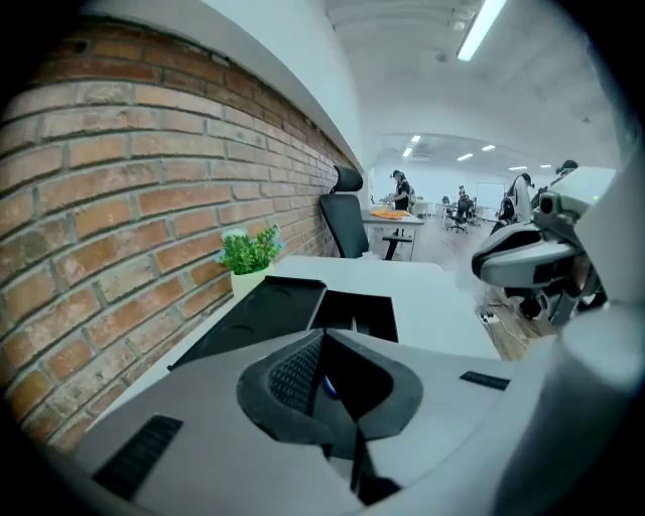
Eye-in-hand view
Operator: Report the point-to-point distance between the spot at <378, 133> and the container at <263, 307>. No need to be exact.
Robot: 3.1 metres
Operator: Any idea how far the spot at <449, 301> is from the spot at <299, 232>? No need to be exact.
Robot: 0.7 metres
Operator: Is the container at <263, 307> less than 0.49 metres out from the lens?
Robot: yes
Operator: How far off is the spot at <449, 301> from whoever took this picture? No need to be exact.
Robot: 0.3 metres
Operator: In terms of depth, which comes first from the camera: the spot at <441, 190> or the spot at <371, 270>?
Robot: the spot at <371, 270>
Operator: Estimate how far from the lens the spot at <378, 133> is. No need to be exact.
Robot: 2.1 metres
Operator: How far do you reckon the spot at <428, 192> is from the spot at <371, 270>? No need to be exact.
Robot: 5.2 metres
